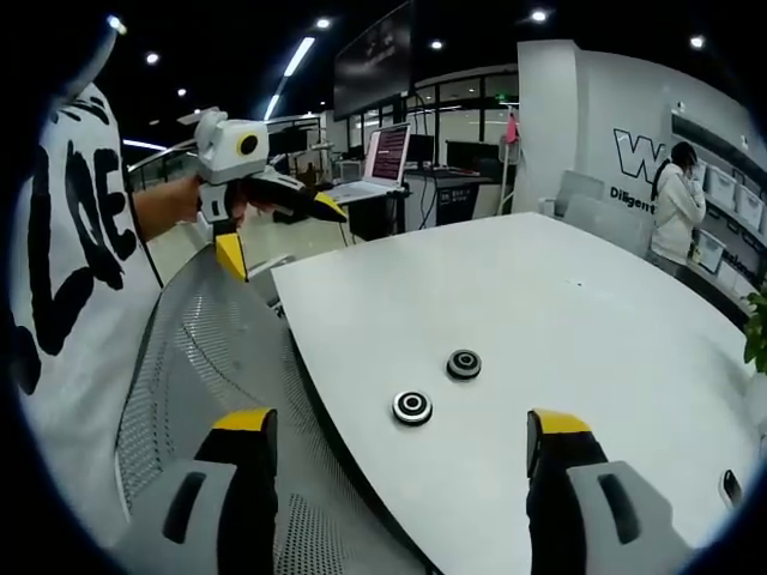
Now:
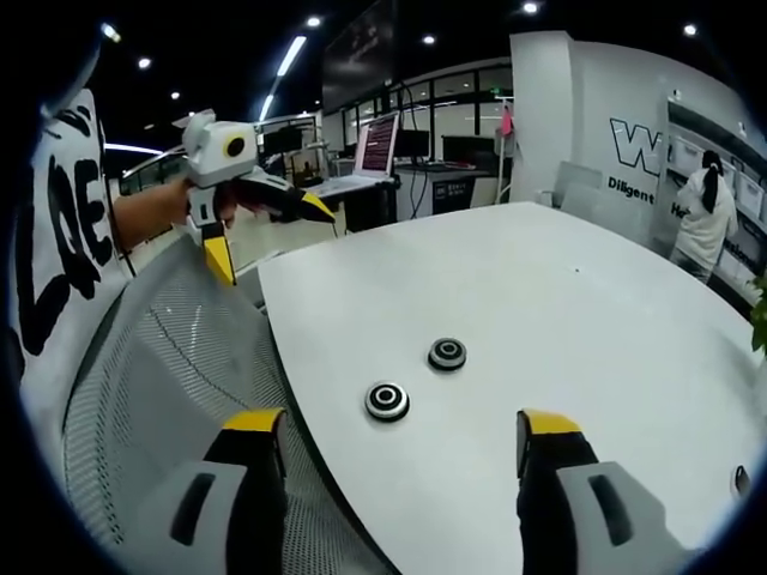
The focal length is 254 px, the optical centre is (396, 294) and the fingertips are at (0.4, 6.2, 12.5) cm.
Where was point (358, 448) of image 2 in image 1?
[388, 450]
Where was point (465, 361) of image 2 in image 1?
[480, 370]
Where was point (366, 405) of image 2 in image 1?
[393, 411]
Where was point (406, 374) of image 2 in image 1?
[427, 382]
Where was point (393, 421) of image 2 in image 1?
[418, 425]
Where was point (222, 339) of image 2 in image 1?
[240, 338]
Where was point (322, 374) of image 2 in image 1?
[349, 381]
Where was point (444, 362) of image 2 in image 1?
[461, 371]
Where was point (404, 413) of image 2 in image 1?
[428, 418]
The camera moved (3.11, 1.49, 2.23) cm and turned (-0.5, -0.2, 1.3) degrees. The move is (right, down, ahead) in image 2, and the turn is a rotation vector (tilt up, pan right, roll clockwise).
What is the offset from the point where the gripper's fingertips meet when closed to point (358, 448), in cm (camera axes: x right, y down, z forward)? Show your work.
In image 1: (388, 450)
Lens distortion: too large to triangulate
Depth ≈ 20.3 cm
Right of the camera ≈ -3.5 cm
Down from the camera ≈ 14.3 cm
From the fingertips = (right, down, depth) - fingertips = (-3.5, 14.3, 20.3) - (0.4, 6.2, 12.5) = (-3.9, 8.1, 7.8) cm
Between the fingers? no
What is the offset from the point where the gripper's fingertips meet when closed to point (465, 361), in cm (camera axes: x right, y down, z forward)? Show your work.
In image 1: (480, 370)
Lens distortion: too large to triangulate
Depth ≈ 27.8 cm
Right of the camera ≈ 8.0 cm
Down from the camera ≈ 7.7 cm
From the fingertips = (right, down, depth) - fingertips = (8.0, 7.7, 27.8) - (0.4, 6.2, 12.5) = (7.6, 1.5, 15.3) cm
Between the fingers? no
